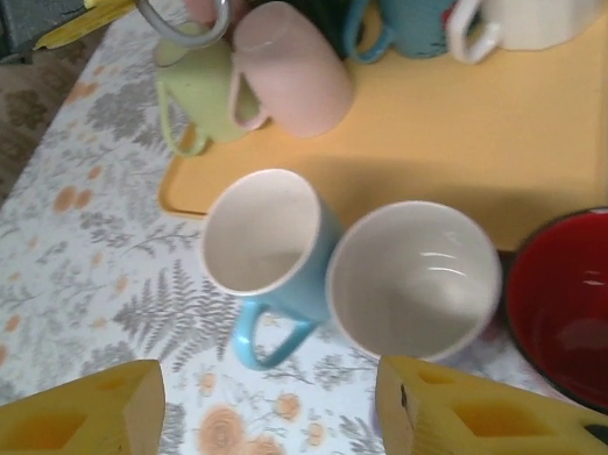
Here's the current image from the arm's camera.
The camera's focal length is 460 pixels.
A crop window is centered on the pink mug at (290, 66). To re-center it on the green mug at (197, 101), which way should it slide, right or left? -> Left
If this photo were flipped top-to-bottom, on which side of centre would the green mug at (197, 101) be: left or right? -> Left
